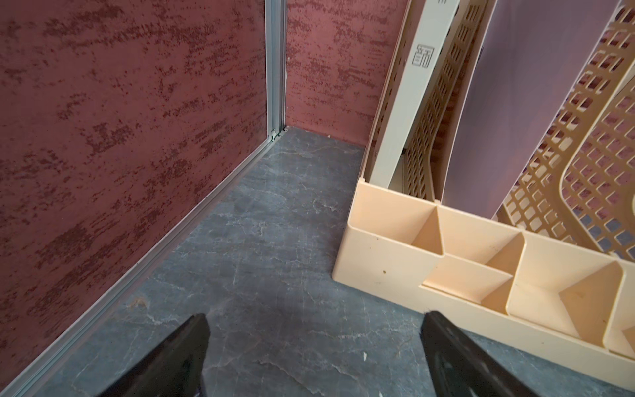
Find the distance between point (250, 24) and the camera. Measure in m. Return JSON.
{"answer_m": 0.372}
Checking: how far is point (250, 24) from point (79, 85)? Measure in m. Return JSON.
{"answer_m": 0.275}
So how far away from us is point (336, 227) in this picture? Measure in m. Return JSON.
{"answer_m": 0.315}
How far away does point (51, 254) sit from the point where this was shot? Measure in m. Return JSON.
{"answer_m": 0.203}
